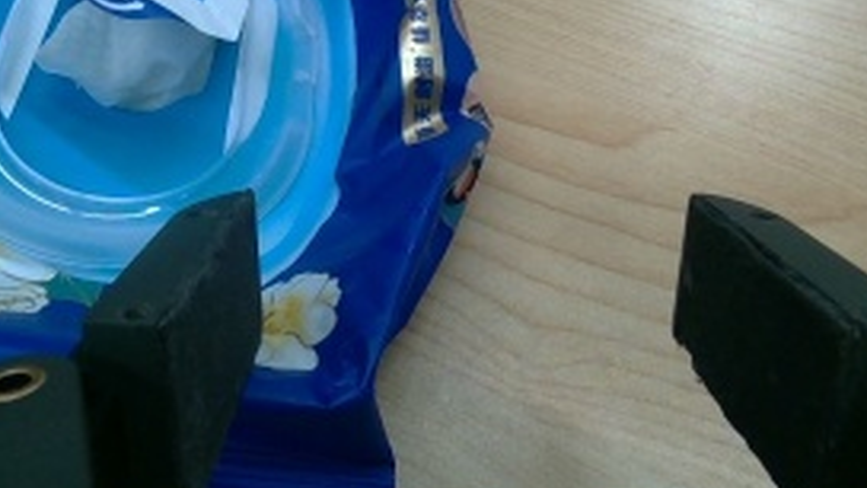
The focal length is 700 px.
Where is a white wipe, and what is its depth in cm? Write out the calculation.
Position in the image: (138, 62)
Edge pixels: (46, 44), (205, 76)
Size in pixels = √((205 - 46)² + (76 - 44)²) = 162 px
True size ≈ 3.3 cm
Distance = focal length × true size / size in pixels = 700 × 3.3 / 162 = 14.3 cm
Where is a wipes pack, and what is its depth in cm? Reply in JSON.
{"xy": [186, 43], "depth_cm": 14.7}
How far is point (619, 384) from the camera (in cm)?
14.2
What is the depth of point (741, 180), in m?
0.17
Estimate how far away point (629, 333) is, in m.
0.15
